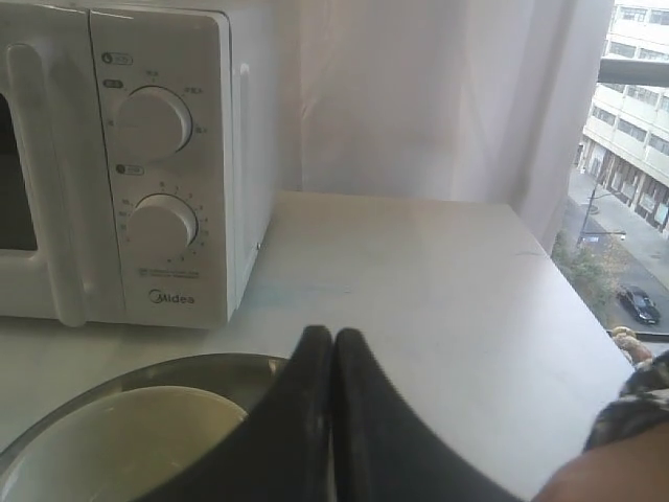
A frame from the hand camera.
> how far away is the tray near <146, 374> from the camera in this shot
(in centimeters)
36 centimeters
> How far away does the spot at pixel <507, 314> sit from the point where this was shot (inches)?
19 inches
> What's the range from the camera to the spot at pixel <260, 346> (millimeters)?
422 millimeters
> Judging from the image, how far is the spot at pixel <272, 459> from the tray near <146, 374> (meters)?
0.32 meters
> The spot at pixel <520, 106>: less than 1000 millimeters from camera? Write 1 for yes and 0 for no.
1
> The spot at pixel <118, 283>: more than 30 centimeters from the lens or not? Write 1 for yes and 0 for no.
1
